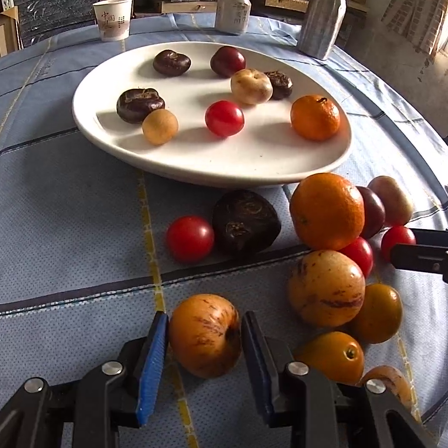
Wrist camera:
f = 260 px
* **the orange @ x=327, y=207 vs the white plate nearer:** the orange
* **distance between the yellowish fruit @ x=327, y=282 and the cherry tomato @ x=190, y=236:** 7.6 centimeters
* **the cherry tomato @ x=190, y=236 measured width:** 2.7 centimeters
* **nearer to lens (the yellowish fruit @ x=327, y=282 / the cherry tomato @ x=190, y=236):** the yellowish fruit
